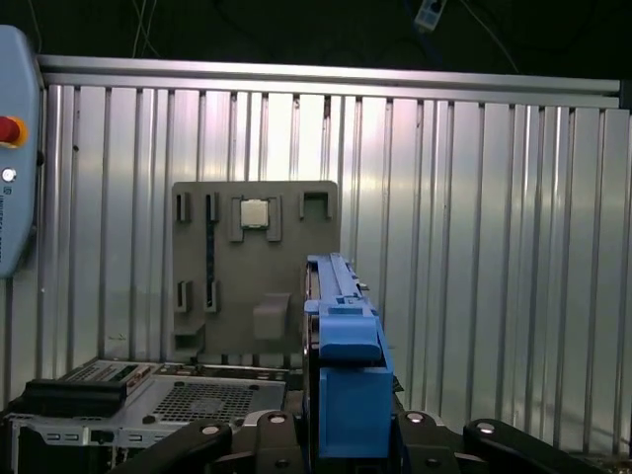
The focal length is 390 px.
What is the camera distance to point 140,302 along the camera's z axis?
0.501 meters

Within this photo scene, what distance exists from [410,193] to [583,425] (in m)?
0.385

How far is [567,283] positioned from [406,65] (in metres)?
1.047

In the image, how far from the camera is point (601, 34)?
135.9 cm

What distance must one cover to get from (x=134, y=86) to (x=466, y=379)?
57.2 cm

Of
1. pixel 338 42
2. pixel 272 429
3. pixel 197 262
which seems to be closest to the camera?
pixel 272 429

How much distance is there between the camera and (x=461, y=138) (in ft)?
1.663

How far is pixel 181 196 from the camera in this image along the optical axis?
1.543 feet

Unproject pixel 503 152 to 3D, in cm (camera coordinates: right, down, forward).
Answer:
(24.7, -11.6, 50.8)

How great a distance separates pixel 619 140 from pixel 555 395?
347 mm

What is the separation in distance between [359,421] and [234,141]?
17.48 inches

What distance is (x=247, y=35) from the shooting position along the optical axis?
4.299ft

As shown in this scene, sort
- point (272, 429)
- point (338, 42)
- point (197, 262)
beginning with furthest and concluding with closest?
point (338, 42) > point (197, 262) > point (272, 429)

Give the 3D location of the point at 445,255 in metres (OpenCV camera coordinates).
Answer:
(0.172, 0.018, 0.508)

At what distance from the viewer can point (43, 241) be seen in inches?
19.58

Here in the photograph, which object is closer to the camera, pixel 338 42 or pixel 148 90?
pixel 148 90

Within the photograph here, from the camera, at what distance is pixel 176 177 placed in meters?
0.500

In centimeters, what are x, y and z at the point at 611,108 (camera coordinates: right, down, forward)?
(39.3, -17.6, 51.0)

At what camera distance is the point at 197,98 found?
1.639 feet

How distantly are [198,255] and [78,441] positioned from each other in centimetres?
23.0

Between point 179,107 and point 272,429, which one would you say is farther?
point 179,107

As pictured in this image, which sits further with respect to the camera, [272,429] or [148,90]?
[148,90]

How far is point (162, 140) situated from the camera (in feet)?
1.639
